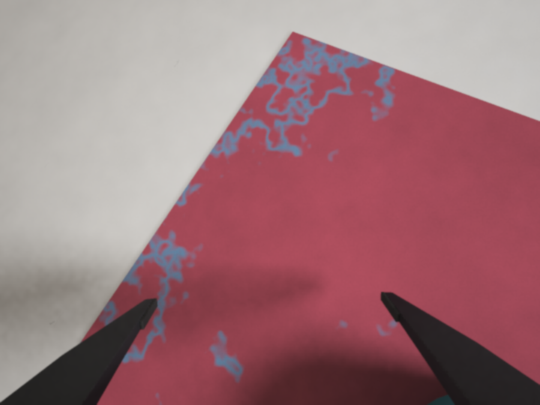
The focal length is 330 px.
The gripper's remaining advance to be level with the spot at x=153, y=119 is 0.11 m.
The left/right gap between the gripper fingers and the spot at x=127, y=91 measures 0.11 m left.
The approach depth from the fingertips to the spot at x=127, y=91 is about 0.13 m.
In the wrist camera image, the vertical offset of the spot at x=127, y=91 from the gripper's pointing line is 0.10 m up.
Straight-line range from the fingertips to the spot at x=244, y=382: 0.06 m.
